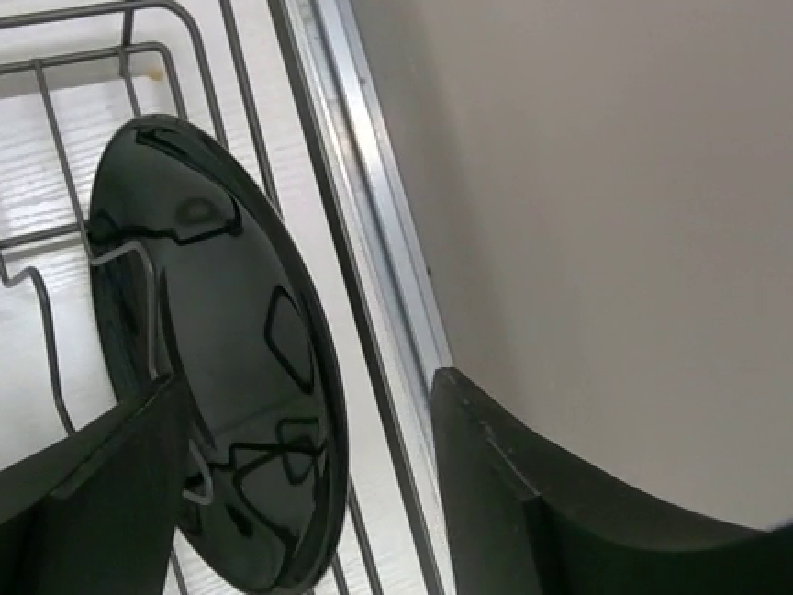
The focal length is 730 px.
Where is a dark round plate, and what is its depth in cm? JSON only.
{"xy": [241, 327], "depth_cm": 18.5}
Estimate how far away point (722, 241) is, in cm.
20.9
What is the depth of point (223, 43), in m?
0.302
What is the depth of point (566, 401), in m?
0.305
